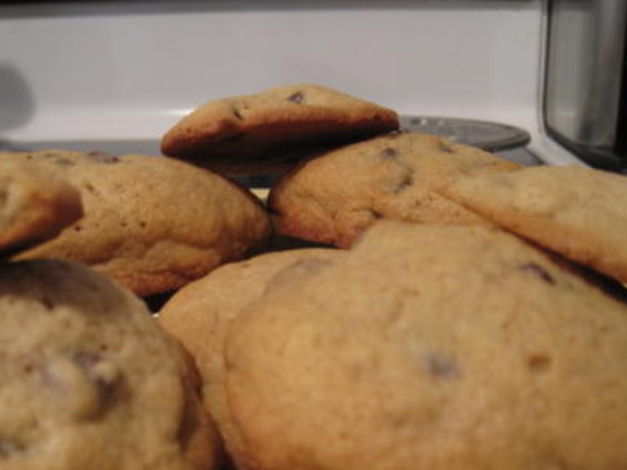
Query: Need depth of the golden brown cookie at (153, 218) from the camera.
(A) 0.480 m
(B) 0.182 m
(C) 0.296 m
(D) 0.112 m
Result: (C) 0.296 m
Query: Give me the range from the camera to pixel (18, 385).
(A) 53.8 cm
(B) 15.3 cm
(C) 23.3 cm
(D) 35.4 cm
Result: (C) 23.3 cm
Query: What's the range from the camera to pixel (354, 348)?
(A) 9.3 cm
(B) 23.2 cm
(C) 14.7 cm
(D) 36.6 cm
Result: (B) 23.2 cm
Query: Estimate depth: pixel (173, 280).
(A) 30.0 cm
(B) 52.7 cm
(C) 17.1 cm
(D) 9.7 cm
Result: (A) 30.0 cm
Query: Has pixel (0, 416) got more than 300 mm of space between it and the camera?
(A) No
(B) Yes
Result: (A) No
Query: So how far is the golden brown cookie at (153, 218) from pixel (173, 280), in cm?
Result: 1.6 cm.
